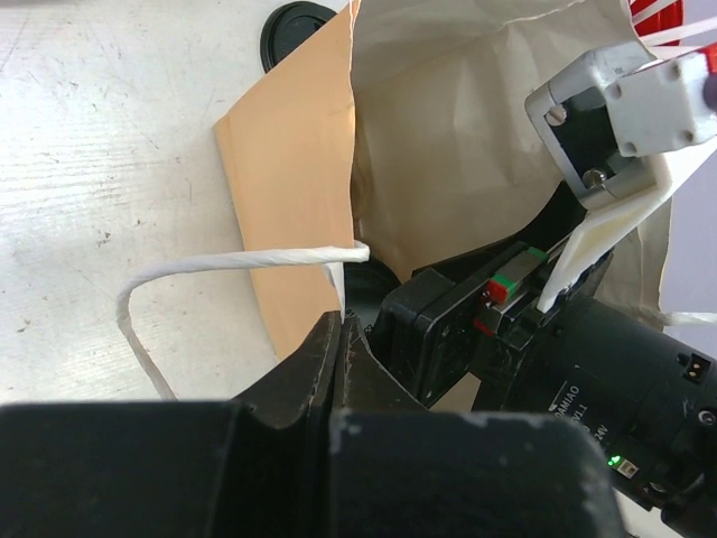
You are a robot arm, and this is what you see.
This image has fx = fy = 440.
1. Need depth of point [594, 150] from the camera. Reply in plain English.
I'd estimate 11.7 cm.
2. Estimate how far from the lens point [538, 70] is. Reply in plain English.
Depth: 22.3 cm.
3. Next: point [522, 247] or point [608, 235], which is closer to the camera? Reply in plain English.
That would be point [608, 235].
